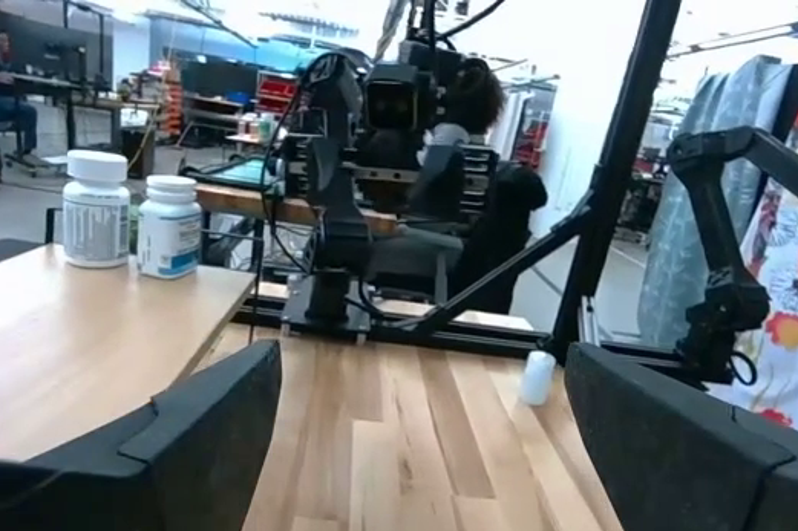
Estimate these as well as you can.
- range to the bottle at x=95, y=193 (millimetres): 374
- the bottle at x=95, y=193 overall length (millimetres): 89
